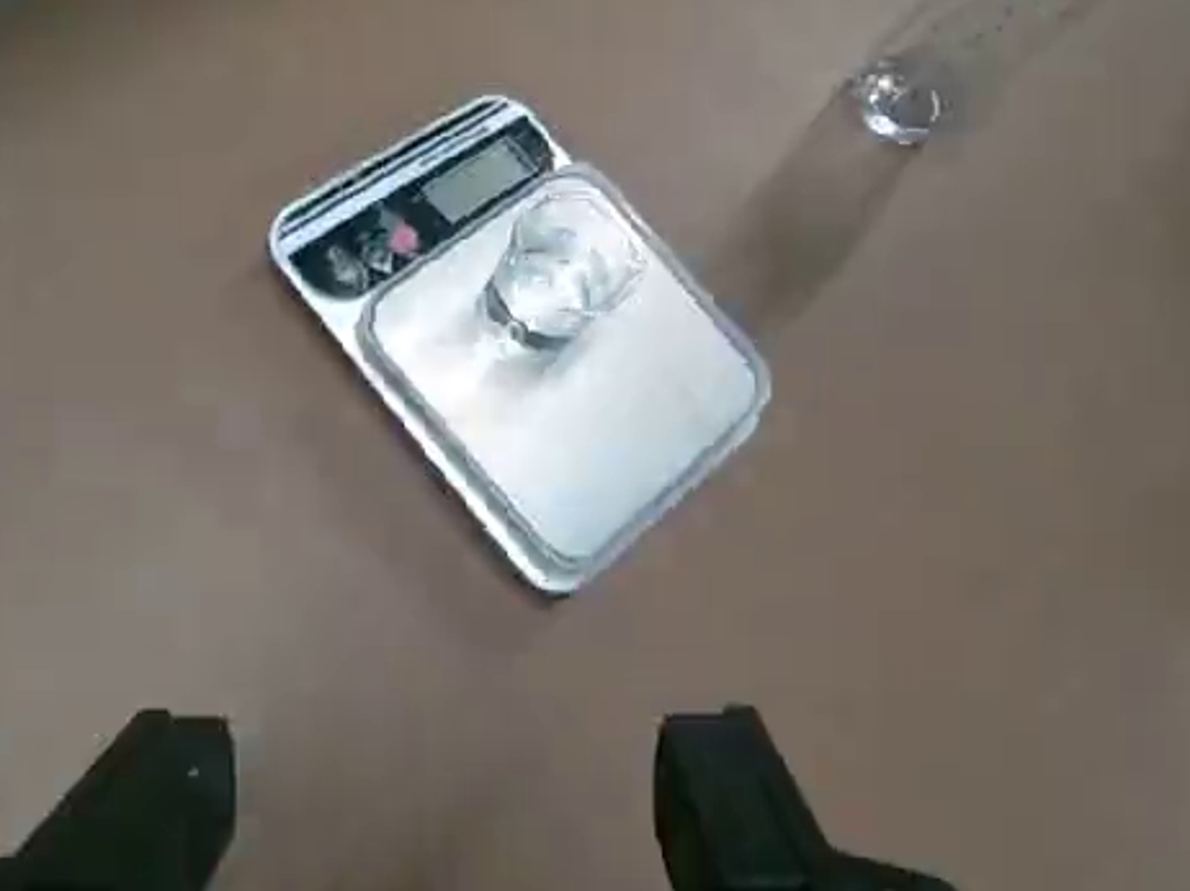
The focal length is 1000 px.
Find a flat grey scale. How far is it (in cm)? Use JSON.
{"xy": [573, 379], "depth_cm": 43.2}
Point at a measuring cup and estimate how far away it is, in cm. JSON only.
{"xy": [565, 266], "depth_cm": 44.4}
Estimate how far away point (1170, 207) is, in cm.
64.0
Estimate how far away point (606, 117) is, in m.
0.519
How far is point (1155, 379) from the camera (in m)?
0.589
